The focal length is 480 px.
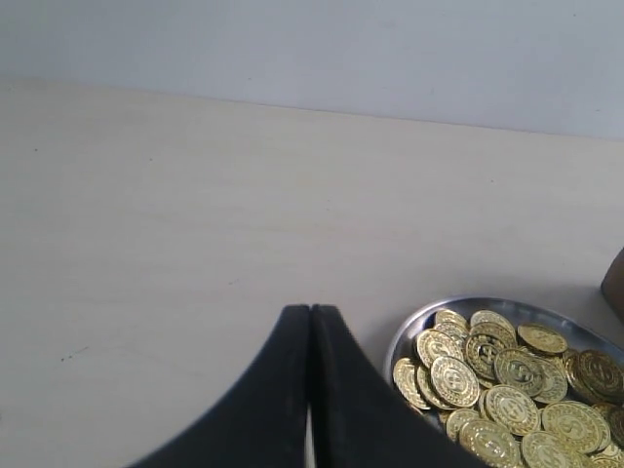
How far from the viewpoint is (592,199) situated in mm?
569

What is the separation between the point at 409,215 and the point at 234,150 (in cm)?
21.3

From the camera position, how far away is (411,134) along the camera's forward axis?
65.7cm

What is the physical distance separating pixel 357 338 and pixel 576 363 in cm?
15.5

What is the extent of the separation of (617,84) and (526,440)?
586mm

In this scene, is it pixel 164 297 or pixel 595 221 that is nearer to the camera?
pixel 164 297

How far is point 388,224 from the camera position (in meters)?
0.472

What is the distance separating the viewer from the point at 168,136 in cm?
56.1

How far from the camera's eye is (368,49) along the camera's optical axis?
2.075 feet

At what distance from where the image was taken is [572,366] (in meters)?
0.342

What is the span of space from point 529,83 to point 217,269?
1.723 feet

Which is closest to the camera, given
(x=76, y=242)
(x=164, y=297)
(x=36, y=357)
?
(x=36, y=357)

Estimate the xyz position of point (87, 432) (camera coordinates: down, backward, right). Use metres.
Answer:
(0.123, -0.271, -0.124)

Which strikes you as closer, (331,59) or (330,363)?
(330,363)

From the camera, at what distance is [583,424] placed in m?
0.303

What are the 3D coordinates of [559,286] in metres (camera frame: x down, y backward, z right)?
(0.065, -0.428, 0.220)

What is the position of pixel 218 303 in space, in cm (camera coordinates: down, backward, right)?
(6.9, -36.0, -6.8)

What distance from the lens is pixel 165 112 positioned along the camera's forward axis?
0.612 m

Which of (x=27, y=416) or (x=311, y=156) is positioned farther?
(x=311, y=156)

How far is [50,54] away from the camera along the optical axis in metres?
0.621

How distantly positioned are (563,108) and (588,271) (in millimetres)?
338

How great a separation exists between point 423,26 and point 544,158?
23.8 centimetres

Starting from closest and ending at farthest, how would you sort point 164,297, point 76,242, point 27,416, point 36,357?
1. point 27,416
2. point 36,357
3. point 164,297
4. point 76,242
